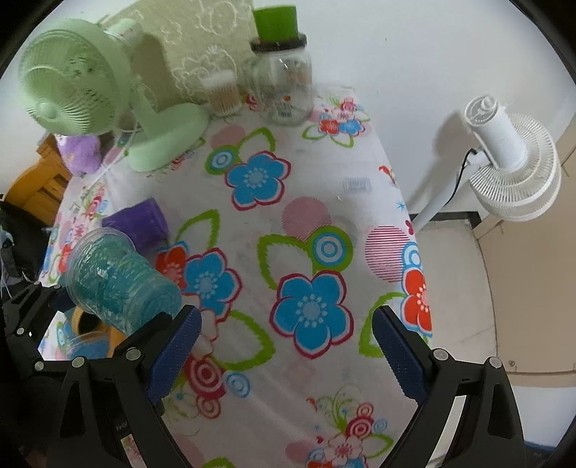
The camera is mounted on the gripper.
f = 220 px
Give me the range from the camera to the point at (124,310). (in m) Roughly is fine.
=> 0.10 m.
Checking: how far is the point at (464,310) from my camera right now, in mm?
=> 817 mm.
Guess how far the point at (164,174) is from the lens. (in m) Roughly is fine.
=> 0.30 m.
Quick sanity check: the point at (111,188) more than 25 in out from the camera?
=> No.
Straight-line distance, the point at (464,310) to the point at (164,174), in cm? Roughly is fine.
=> 129 cm.
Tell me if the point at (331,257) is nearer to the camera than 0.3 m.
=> Yes.
